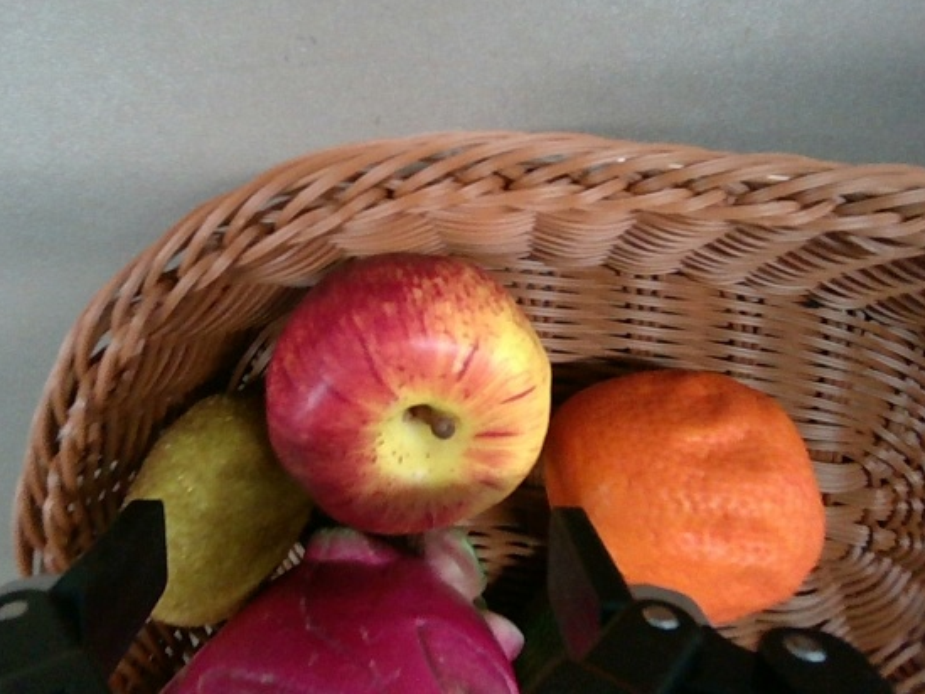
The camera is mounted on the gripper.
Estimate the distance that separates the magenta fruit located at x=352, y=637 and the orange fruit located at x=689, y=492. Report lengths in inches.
Roughly 3.6 in.
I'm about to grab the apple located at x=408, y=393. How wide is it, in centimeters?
Roughly 6.8 cm.
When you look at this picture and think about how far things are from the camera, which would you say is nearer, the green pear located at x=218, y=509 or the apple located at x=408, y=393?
The apple.
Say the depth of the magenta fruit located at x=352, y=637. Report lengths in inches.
Roughly 6.4 in.
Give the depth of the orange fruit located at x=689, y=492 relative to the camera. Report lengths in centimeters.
Roughly 16.4 cm.
